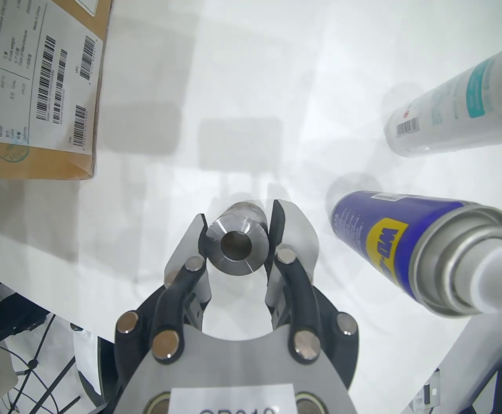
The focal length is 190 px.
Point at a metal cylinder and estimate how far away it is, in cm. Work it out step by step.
Position in the image: (236, 245)
Endpoints: (205, 241), (267, 236)
Size in pixels = sqrt((267 - 205)^2 + (241 - 236)^2) = 62 px
True size: about 3.1 cm
Depth = focal length * true size / size in pixels = 190 * 3.1 / 62 = 9.5 cm
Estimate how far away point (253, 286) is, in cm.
17.3
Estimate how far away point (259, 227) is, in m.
0.092
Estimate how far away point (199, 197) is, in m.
0.167
